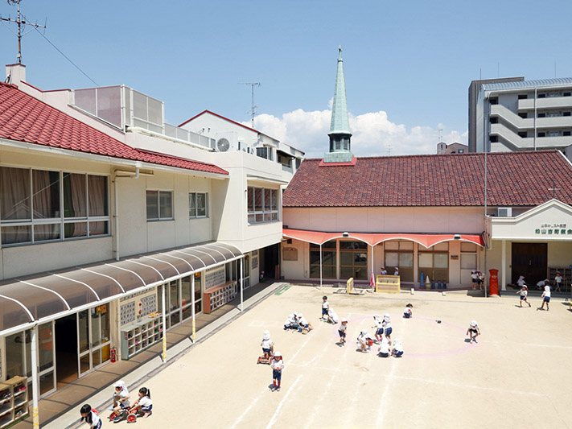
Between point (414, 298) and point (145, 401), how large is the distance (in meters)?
16.0

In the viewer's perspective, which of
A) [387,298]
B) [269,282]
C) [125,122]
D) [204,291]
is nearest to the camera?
[125,122]

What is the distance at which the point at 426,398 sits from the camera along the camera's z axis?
1028cm

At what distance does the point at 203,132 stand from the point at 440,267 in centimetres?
1966

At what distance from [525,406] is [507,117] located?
4538 centimetres

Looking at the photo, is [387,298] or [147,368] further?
[387,298]

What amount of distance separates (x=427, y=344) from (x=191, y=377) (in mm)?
8280

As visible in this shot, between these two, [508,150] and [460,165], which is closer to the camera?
[460,165]

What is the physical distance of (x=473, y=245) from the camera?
23386mm

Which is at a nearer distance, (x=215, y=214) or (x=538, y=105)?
(x=215, y=214)

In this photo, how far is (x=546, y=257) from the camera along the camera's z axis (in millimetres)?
22499

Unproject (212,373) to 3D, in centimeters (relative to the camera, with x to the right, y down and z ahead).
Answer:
(-218, 473, 1196)

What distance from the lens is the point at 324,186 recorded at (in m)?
28.2

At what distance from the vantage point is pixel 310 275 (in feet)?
86.7

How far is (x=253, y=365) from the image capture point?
1257 centimetres

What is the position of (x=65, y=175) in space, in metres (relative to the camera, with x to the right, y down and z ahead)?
(-5.95, -1.04, 10.92)

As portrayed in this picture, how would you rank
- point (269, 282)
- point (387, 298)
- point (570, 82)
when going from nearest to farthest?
1. point (387, 298)
2. point (269, 282)
3. point (570, 82)

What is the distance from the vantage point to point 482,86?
48.9 m

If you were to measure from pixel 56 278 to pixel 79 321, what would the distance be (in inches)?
92.8

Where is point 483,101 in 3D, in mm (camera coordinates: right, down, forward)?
(24274, -13904, 48351)

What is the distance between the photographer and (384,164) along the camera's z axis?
95.7ft

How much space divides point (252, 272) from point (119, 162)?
14298 millimetres

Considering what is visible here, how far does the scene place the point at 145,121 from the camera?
51.3ft
